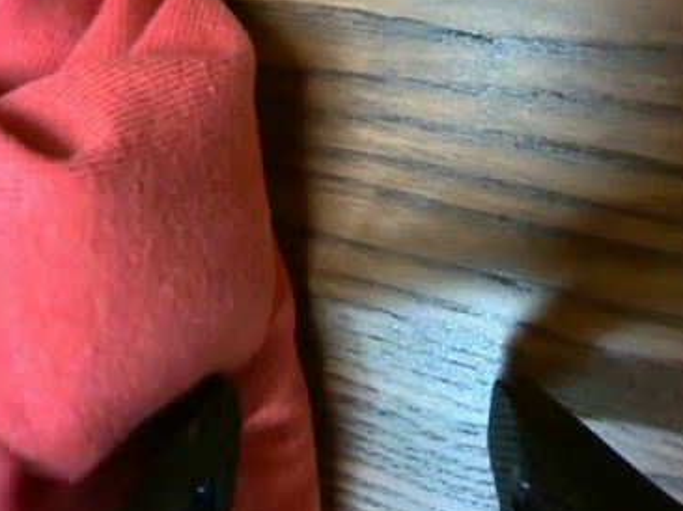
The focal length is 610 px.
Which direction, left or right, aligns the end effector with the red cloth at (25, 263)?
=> Left
